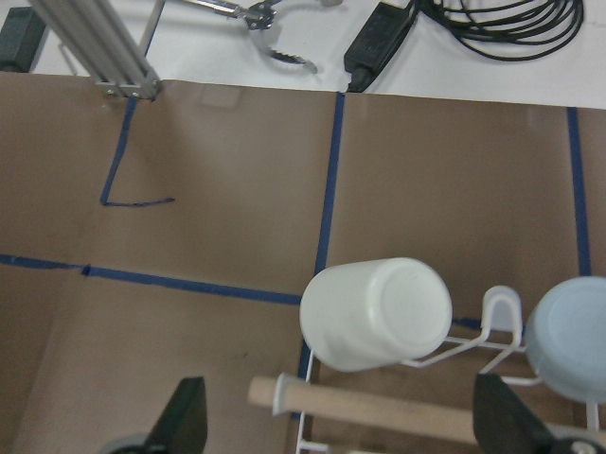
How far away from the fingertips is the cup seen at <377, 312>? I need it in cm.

9.3 cm.

